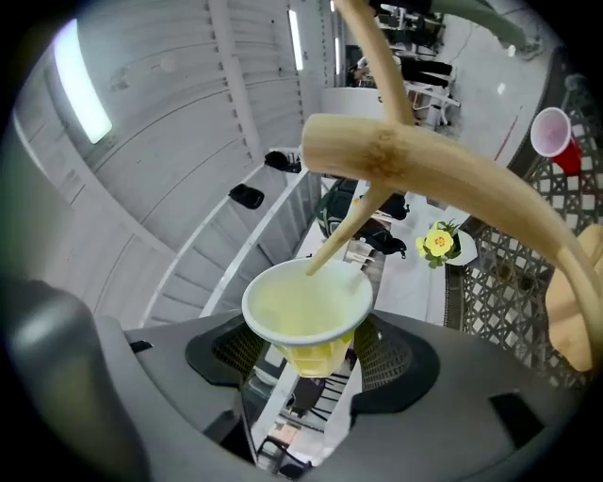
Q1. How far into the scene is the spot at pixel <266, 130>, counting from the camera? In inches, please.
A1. 85.1

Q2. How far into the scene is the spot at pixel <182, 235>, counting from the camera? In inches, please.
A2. 57.0

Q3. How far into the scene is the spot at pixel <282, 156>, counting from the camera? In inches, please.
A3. 39.9

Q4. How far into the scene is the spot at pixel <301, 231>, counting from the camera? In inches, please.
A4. 51.9

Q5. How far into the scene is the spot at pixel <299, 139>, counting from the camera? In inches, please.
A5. 125.6

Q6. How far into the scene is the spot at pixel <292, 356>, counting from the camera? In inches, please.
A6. 2.7

